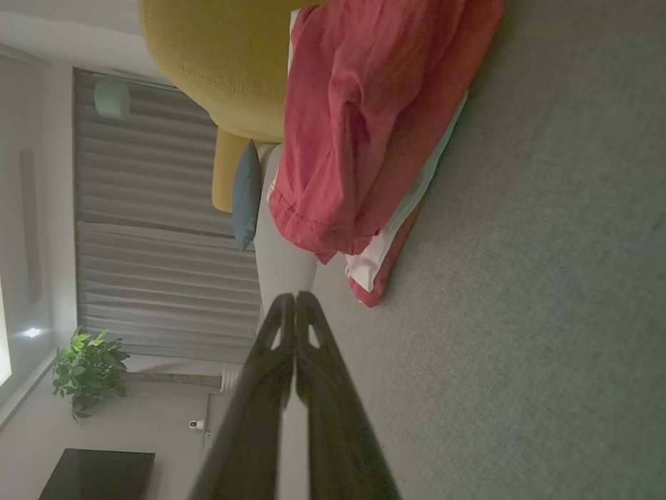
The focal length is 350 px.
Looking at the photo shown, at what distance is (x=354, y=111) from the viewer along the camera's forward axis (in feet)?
0.565

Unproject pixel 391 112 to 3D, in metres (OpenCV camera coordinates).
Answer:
(0.026, -0.063, 0.171)

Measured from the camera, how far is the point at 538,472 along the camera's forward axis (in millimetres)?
134

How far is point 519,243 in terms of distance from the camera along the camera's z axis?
158 mm

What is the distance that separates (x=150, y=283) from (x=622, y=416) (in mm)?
4273

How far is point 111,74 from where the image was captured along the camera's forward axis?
300.9cm

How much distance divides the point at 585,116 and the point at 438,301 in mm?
102

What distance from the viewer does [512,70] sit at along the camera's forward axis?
0.176m

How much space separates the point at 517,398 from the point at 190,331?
4392mm

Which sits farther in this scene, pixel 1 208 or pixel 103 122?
pixel 103 122

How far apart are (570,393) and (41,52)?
371.2 cm

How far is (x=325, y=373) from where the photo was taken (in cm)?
7.5

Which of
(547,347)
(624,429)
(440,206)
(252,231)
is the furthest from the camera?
(252,231)

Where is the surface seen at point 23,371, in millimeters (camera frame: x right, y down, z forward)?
(-3198, 1250, 3159)

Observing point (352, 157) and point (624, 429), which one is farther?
point (352, 157)

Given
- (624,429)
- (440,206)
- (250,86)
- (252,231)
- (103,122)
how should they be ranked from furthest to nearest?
(103,122) > (252,231) > (250,86) > (440,206) > (624,429)

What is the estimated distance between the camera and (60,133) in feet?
10.384

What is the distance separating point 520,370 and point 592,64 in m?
0.119

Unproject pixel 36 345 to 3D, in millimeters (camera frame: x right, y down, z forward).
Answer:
(-3217, 1024, 3366)

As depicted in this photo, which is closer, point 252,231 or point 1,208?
point 252,231

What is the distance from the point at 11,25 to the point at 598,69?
8.406 feet

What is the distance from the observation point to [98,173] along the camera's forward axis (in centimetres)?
339.2

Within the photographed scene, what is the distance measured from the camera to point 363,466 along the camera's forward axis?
0.185 ft
